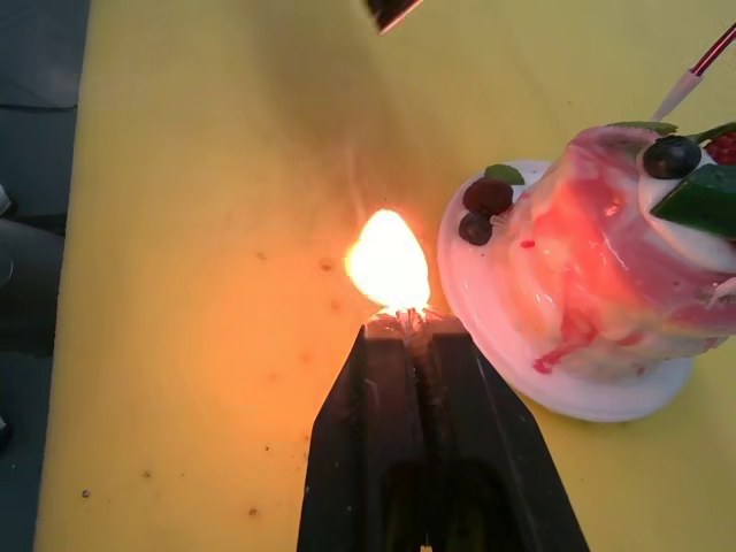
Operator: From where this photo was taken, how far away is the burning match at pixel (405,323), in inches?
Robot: about 3.4 inches
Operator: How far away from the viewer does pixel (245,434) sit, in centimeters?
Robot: about 15.1 centimeters
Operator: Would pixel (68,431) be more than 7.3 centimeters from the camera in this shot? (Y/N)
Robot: Y
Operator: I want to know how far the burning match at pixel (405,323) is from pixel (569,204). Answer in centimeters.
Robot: about 9.3 centimeters
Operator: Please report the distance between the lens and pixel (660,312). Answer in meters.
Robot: about 0.134 meters
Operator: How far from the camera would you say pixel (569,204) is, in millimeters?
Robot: about 150 millimeters
